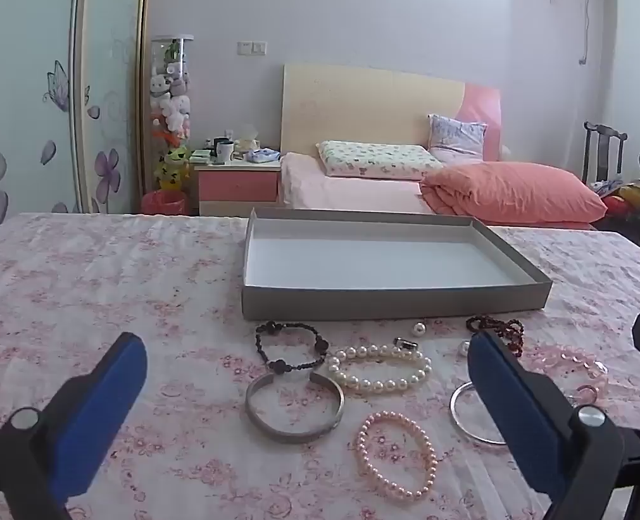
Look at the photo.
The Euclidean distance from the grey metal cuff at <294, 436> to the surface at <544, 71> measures 311 cm.
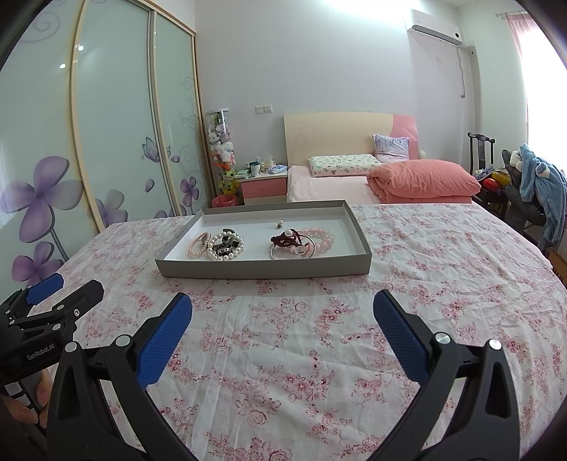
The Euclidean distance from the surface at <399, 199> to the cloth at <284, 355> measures 118 cm.
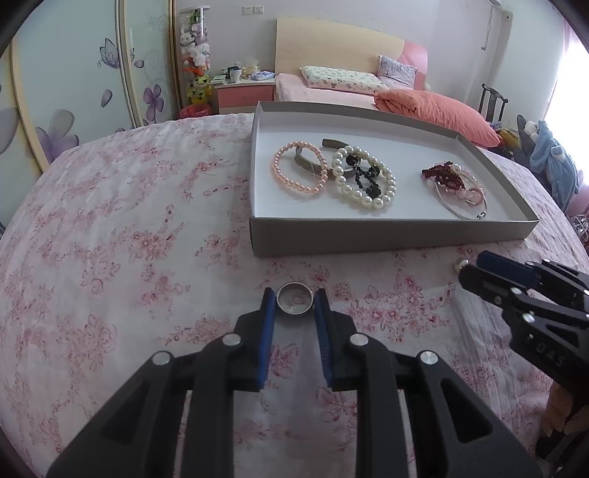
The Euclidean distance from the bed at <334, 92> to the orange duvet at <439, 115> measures 76 cm.
